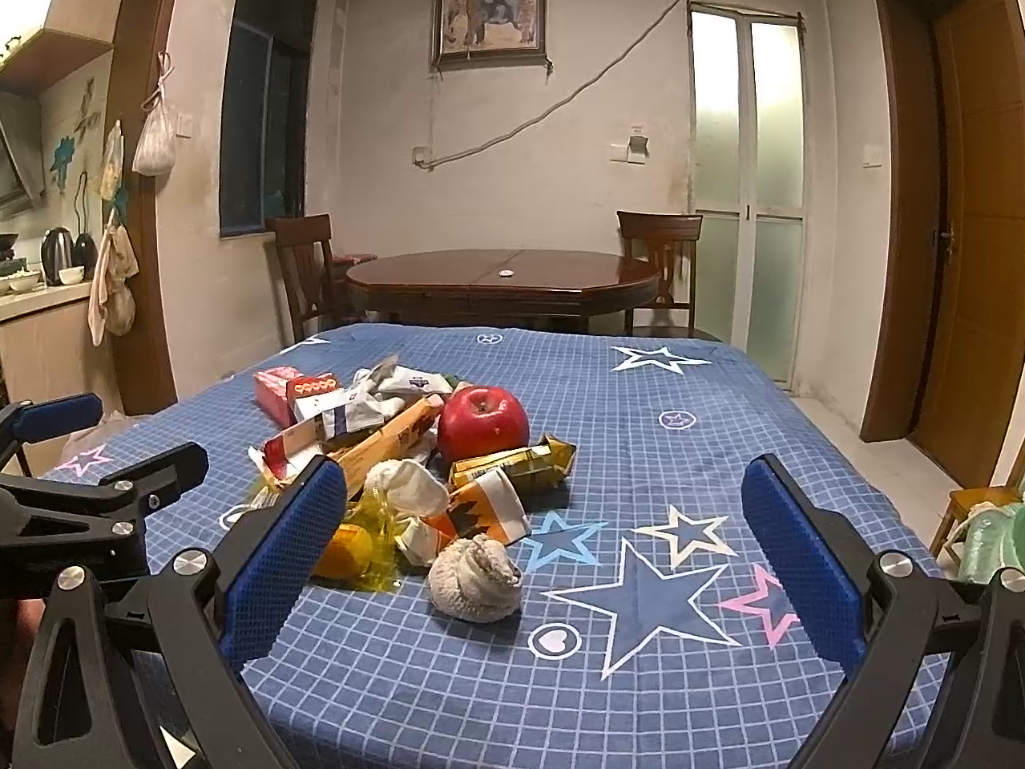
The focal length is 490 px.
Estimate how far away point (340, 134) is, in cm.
228.7
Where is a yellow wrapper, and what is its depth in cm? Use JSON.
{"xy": [541, 467], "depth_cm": 32.5}
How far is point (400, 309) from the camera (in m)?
1.287
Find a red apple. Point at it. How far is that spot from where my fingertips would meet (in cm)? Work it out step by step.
Where the fingertips would meet: pixel (550, 449), depth ≈ 12.9 cm
Red apple: pixel (483, 420), depth ≈ 36.3 cm
Forward = object depth - fingertip depth = 36.3 - 12.9 = 23.4 cm
Right of the fingertips ≈ -4.8 cm
Down from the fingertips ≈ 4.4 cm
Distance = √(forward² + right² + down²) = √(23.4² + (-4.8)² + 4.4²) = 24.3 cm
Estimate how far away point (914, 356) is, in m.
1.780
